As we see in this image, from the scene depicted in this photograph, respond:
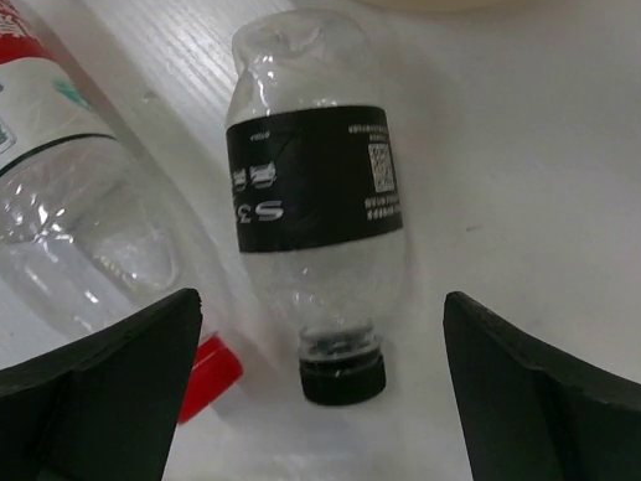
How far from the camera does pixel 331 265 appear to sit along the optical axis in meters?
0.155

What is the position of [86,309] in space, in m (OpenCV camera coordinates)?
(-0.083, 0.024, 0.174)

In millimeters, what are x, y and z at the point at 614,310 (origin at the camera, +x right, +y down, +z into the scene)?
(121, 29, 194)

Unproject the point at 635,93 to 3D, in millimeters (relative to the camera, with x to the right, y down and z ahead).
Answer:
(131, -61, 196)

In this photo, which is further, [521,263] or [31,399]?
[521,263]

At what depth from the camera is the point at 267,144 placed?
0.149m

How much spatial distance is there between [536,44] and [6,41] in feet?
0.675

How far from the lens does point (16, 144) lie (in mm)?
163

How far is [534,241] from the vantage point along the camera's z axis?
0.652 feet

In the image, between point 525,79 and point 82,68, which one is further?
point 82,68

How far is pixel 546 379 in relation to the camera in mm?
79

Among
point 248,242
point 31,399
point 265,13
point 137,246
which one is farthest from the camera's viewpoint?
point 265,13

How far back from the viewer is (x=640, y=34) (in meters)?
0.196

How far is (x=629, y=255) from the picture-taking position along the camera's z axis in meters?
0.194

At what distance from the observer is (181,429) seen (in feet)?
0.702

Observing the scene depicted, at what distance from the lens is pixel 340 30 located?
0.167 metres

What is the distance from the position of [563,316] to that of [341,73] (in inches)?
5.23

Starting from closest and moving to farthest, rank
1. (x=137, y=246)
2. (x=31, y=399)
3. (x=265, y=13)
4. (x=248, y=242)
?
(x=31, y=399), (x=248, y=242), (x=137, y=246), (x=265, y=13)

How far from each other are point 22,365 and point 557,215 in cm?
19.0

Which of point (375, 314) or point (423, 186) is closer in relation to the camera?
point (375, 314)

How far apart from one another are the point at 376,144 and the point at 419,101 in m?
0.060

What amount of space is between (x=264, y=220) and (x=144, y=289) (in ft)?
0.207

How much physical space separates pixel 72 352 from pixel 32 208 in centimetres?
9.2
